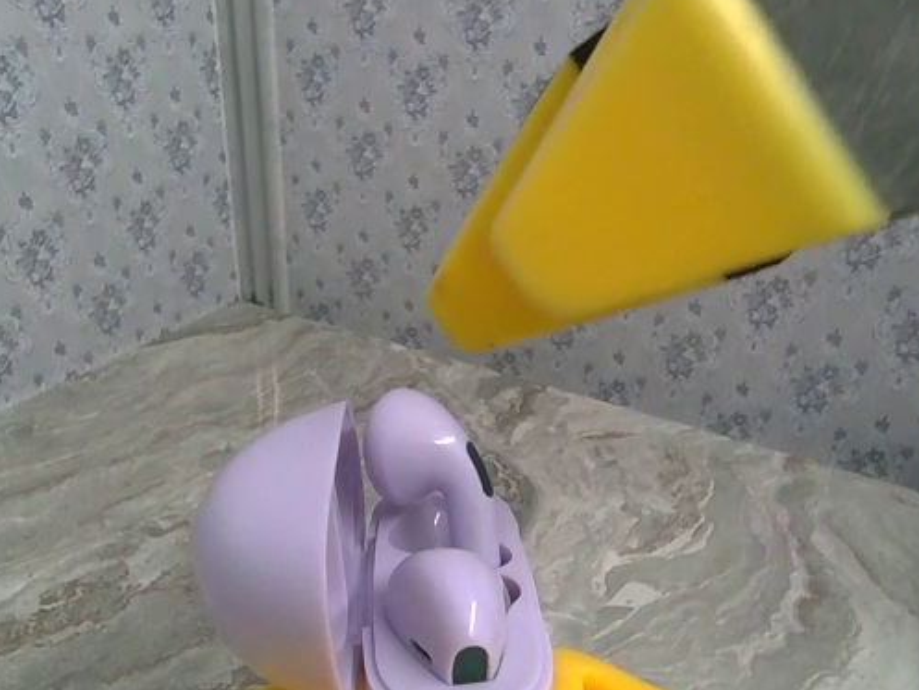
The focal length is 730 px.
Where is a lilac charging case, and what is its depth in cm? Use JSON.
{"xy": [293, 576], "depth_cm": 6.8}
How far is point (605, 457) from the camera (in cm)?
57.0
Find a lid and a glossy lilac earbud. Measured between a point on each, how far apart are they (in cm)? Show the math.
Lid: at (280, 520), depth ≈ 7.1 cm
Glossy lilac earbud: at (444, 594), depth ≈ 7.4 cm
Gap in the image plane ≈ 1.8 cm
Depth gap = 7.4 − 7.1 = 0.3 cm
Total distance = √(gap in the image plane² + depth gap²) = √(1.8² + 0.3²) = 1.8 cm
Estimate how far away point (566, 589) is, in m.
0.44
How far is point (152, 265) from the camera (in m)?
0.70
